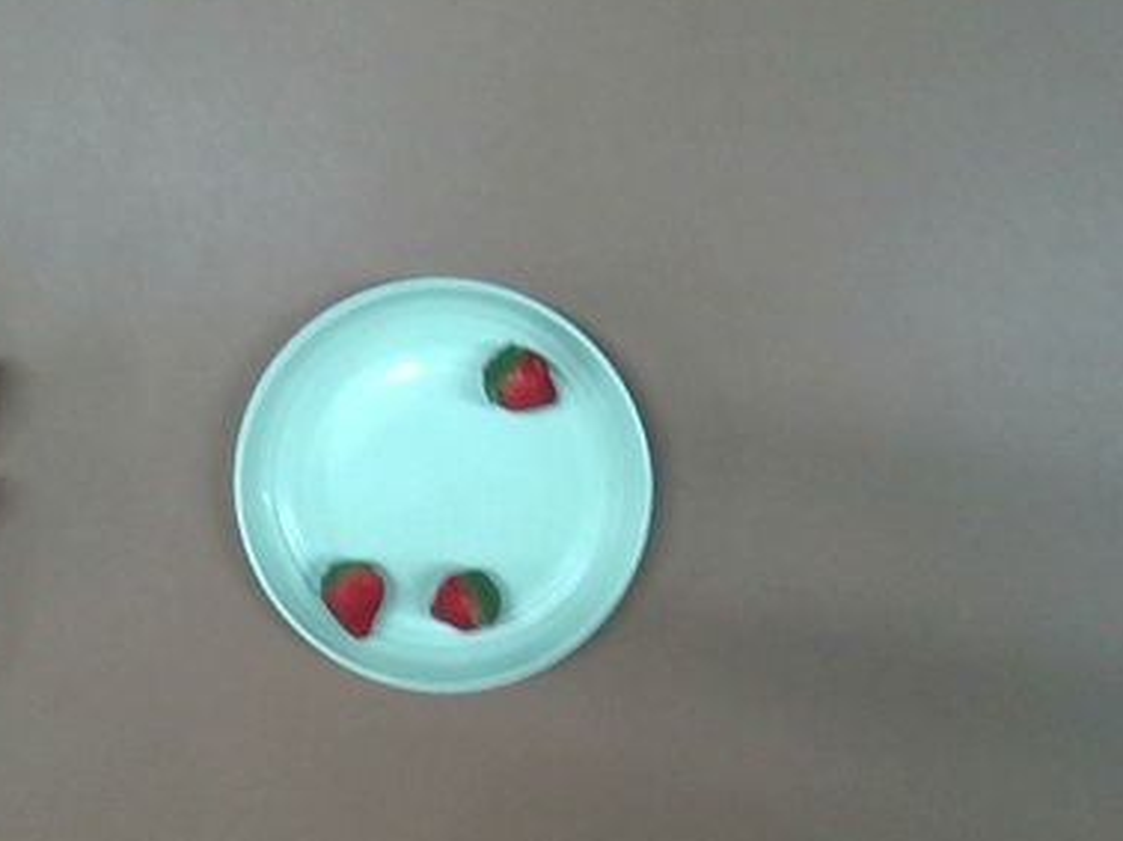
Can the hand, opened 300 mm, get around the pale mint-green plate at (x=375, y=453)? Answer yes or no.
Yes.
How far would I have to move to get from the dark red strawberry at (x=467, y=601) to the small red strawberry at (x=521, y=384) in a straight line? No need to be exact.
approx 107 mm
